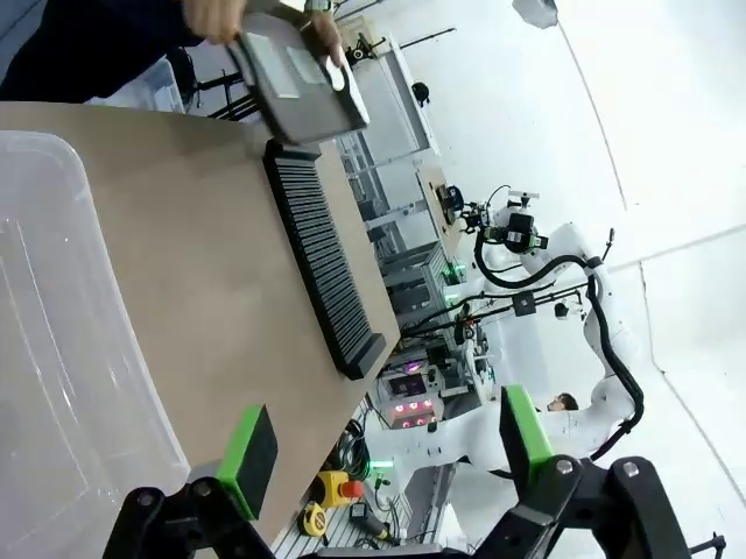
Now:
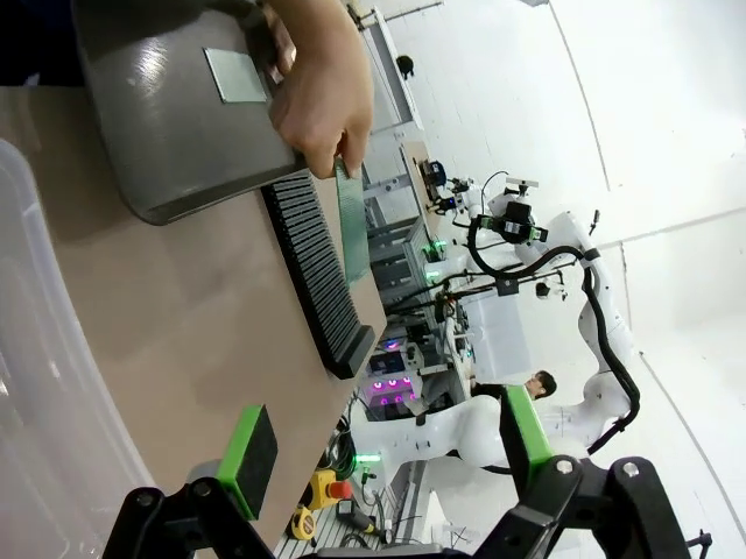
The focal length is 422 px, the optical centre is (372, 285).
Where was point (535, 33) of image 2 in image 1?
[546, 55]
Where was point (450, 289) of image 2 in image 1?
[470, 312]
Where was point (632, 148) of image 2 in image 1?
[646, 166]
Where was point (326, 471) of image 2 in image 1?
[340, 472]
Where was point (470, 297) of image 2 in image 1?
[488, 318]
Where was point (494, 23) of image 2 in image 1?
[506, 48]
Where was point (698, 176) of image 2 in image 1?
[713, 190]
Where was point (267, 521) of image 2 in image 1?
[275, 501]
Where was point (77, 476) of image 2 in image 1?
[101, 431]
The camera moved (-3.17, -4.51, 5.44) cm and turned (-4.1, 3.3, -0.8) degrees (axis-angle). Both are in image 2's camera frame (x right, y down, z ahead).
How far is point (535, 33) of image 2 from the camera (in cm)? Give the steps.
In image 1: (546, 55)
Lens distortion: too large to triangulate
Estimated depth ≈ 350.2 cm
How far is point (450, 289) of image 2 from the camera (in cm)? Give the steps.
In image 1: (470, 312)
Lens distortion: small
Without the rotation = (470, 312) rotated by (4.1, -3.3, 0.8) degrees = (444, 283)
Parallax in x = 444 - 450 = -6 px, too small to triangulate
Estimated depth ≈ 280.9 cm
